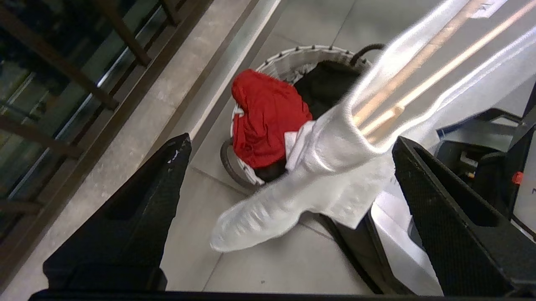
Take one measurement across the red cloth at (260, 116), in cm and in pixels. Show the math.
Actual size ≈ 18.7 cm
Edges: (235, 152), (285, 82)
Size in pixels = √((285 − 235)² + (152 − 82)²) = 86 px
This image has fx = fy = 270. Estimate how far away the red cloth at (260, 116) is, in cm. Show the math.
Depth = focal length × actual size ÷ size in pixels = 270 × 18.7 ÷ 86 = 58.7 cm
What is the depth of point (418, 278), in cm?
59.0
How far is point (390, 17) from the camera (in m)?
1.110
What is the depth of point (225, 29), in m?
0.758
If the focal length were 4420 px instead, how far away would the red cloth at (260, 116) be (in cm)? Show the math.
Depth = focal length × actual size ÷ size in pixels = 4420 × 18.7 ÷ 86 = 961.1 cm
